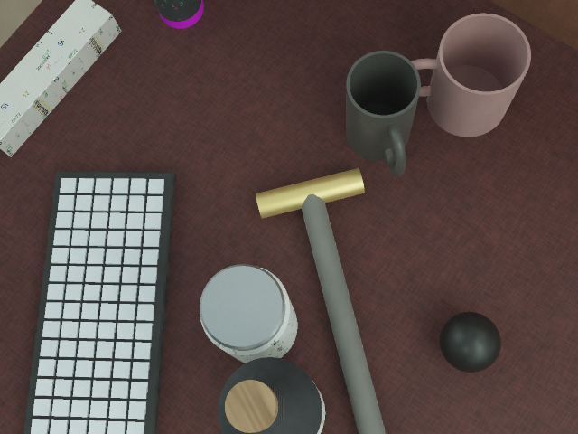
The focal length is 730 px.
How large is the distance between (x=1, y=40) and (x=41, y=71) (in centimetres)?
48.5

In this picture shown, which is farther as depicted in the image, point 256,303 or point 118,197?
point 118,197

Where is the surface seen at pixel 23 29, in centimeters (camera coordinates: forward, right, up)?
(85.2, -30.9, 21.8)

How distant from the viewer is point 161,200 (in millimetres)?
765

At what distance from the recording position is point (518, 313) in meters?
0.725

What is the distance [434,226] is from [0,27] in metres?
0.822

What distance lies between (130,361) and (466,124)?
0.414m

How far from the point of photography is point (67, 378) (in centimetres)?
72.5

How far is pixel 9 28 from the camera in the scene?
1.209 meters

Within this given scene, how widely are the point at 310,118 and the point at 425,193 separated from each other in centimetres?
14.9

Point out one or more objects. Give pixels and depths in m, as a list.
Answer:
- hammer (332,280): 0.721 m
- keyboard (102,305): 0.739 m
- mug (476,66): 0.795 m
- ball (470,342): 0.666 m

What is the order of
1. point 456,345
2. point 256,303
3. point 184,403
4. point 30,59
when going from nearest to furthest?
point 256,303 < point 456,345 < point 184,403 < point 30,59

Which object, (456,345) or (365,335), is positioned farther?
(365,335)

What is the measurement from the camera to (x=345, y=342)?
27.73 inches

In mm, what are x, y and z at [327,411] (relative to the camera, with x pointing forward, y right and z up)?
(712, 37, -190)

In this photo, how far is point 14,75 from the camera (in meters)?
0.794

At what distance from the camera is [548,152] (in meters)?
0.768

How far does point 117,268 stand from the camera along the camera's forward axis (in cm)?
74.8
